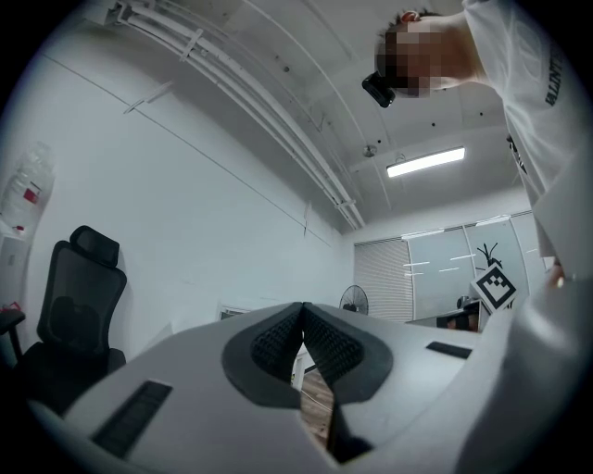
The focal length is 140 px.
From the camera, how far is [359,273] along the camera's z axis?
8.330 feet

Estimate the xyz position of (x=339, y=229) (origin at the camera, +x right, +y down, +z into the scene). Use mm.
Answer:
(958, -148, 3144)

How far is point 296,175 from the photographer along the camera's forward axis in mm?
2230

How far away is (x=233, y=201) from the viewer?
4.249 feet

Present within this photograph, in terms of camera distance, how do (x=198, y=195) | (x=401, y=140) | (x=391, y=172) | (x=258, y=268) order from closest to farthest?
(x=198, y=195), (x=258, y=268), (x=391, y=172), (x=401, y=140)

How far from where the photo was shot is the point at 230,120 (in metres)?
1.365

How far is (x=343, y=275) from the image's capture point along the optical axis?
8.785 feet

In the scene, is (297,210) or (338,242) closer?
(297,210)

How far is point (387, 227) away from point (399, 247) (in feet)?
1.638

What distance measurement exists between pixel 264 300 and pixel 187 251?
2.837 feet

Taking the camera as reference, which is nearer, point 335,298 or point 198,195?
point 198,195

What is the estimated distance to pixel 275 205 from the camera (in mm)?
1728

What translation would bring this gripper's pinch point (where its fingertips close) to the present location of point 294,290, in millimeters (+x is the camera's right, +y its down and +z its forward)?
(-55, 637, 1583)

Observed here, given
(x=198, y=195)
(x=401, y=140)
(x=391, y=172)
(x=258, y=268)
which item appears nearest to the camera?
(x=198, y=195)

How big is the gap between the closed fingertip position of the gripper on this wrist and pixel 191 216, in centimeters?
123.5

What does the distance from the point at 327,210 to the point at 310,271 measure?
4.627ft

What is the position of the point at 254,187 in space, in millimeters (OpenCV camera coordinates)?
(-499, -552, 1519)

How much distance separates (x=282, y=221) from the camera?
1771mm

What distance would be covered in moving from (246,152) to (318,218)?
1580 millimetres

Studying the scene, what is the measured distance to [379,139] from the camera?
2067 millimetres

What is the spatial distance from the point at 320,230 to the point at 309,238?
1.290ft

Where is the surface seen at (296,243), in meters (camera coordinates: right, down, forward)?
(-0.026, 0.102, 1.892)

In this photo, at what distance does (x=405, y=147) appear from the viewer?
1.939m

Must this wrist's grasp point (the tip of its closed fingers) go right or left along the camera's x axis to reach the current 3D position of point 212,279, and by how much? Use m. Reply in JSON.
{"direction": "left", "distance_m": 0.705}

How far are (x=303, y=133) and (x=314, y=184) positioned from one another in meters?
1.298

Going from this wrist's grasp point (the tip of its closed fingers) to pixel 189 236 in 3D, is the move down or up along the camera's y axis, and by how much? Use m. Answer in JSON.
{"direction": "up", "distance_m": 0.046}

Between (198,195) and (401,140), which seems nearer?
(198,195)
